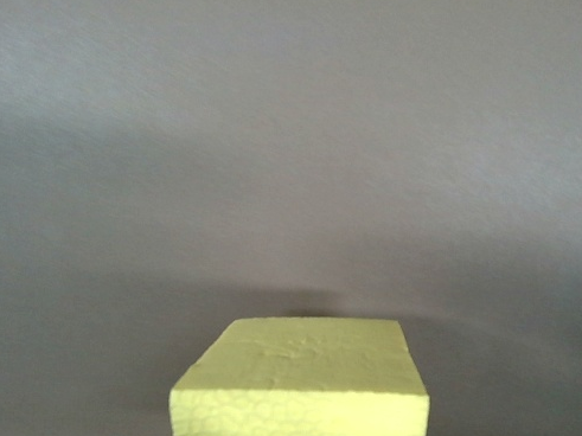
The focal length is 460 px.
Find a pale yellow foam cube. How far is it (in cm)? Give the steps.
Position in the image: (301, 414)
Edge pixels: (173, 429), (424, 431)
Size in pixels = √((424 - 173)² + (431 - 429)²) = 251 px
Actual size ≈ 5.9 cm
Distance from the camera = focal length · actual size / size in pixels = 460 · 5.9 / 251 = 10.8 cm
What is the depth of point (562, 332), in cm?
21.9
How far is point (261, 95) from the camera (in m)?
0.19
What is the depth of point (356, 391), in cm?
10.6
